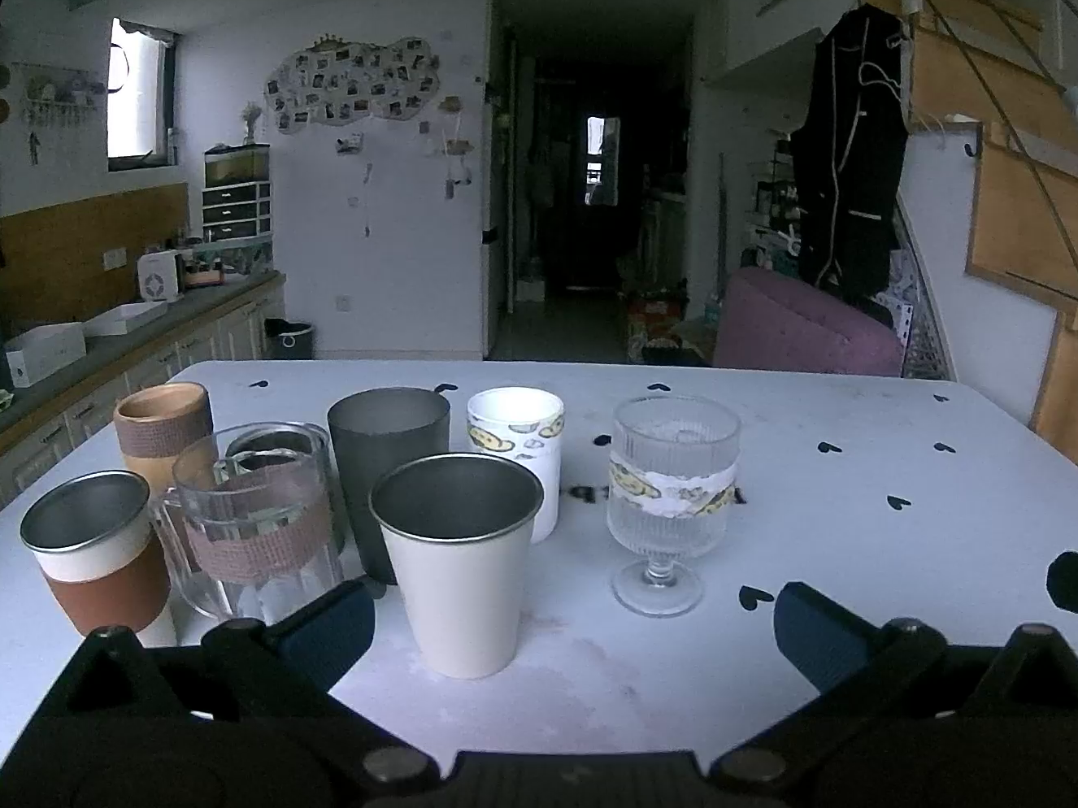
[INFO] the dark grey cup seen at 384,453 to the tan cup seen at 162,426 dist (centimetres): 14.6
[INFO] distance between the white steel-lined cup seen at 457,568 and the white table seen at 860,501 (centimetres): 36.7
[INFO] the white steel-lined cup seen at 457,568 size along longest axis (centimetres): 11.3
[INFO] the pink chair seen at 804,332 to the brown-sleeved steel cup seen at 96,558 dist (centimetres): 116.4
